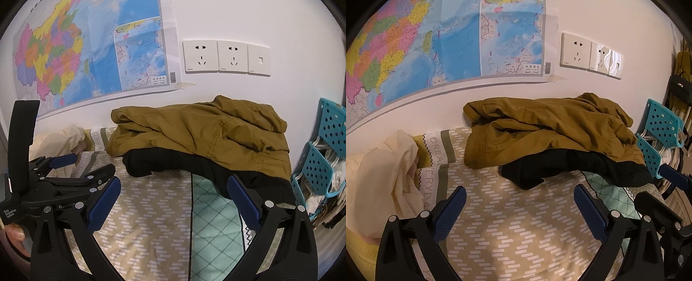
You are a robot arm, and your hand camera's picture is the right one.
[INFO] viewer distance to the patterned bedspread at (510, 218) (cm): 20.4
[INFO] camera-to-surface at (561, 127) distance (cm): 24.0
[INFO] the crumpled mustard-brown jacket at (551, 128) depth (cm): 24.8
